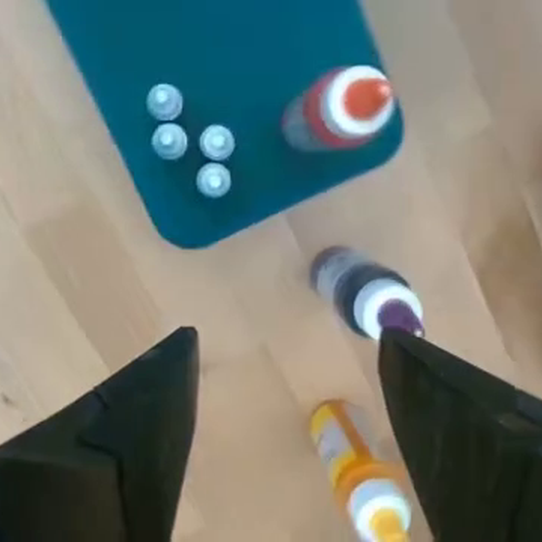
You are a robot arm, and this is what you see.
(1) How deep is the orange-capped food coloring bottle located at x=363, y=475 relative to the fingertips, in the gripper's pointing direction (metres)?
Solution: Estimated 0.102 m.
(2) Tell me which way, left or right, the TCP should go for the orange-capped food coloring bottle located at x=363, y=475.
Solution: Pretty sure it's right.
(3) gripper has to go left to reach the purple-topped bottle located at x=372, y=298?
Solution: Nope
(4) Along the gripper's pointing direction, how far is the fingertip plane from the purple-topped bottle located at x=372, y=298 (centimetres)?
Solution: It's 10.5 cm.
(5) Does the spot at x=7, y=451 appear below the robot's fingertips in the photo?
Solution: Yep.
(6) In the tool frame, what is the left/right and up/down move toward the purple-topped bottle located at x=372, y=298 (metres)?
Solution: To center the purple-topped bottle located at x=372, y=298 on the tool axis, the gripper moves 0.042 m to the right and 0.032 m down.
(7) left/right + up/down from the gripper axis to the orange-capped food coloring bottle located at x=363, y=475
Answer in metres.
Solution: It's 0.045 m to the right and 0.130 m down.
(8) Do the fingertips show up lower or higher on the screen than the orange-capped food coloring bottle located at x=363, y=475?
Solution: In the picture, the fingertips appear higher than the orange-capped food coloring bottle located at x=363, y=475.
